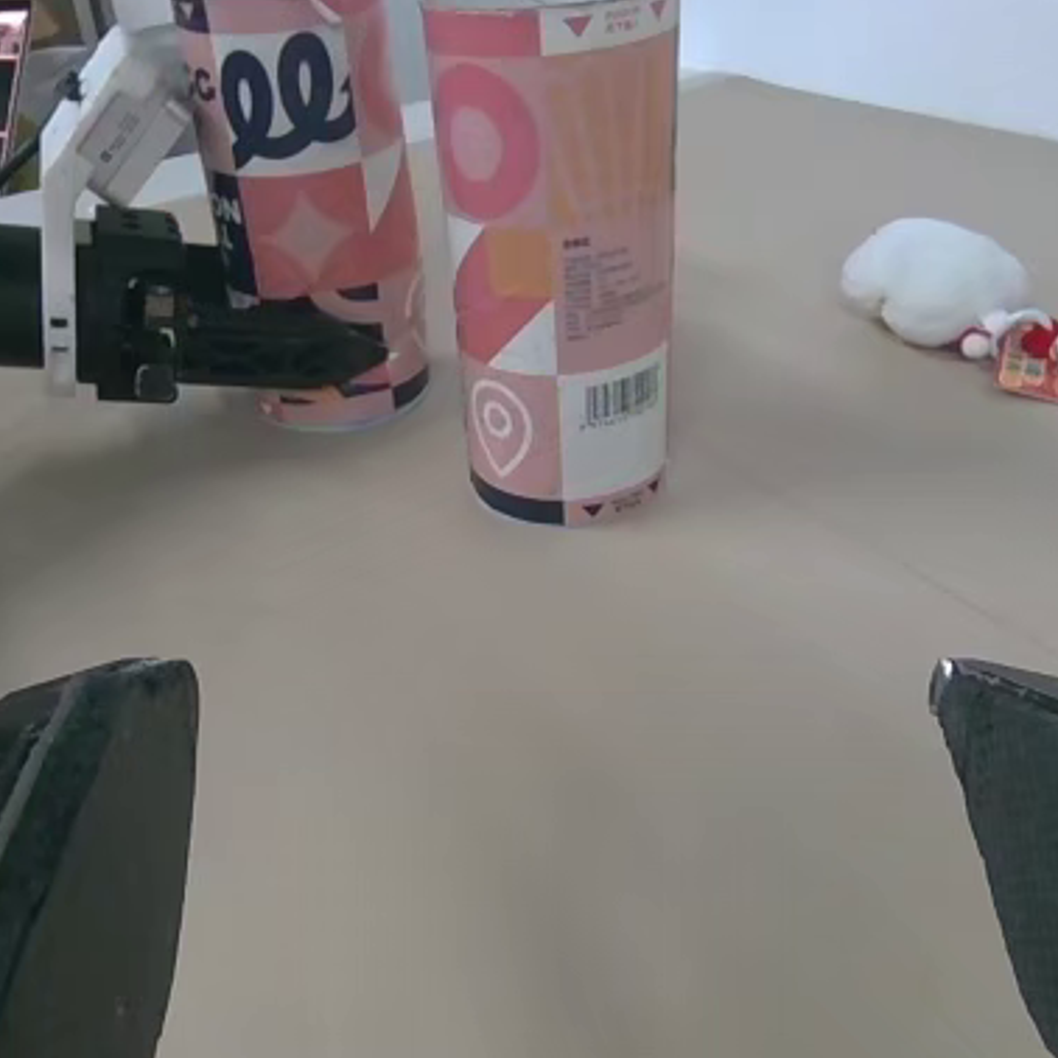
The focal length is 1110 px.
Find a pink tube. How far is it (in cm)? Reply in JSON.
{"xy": [552, 60], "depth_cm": 27.8}
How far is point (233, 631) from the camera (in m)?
0.322
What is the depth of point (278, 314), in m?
0.394
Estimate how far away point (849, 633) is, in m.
0.293
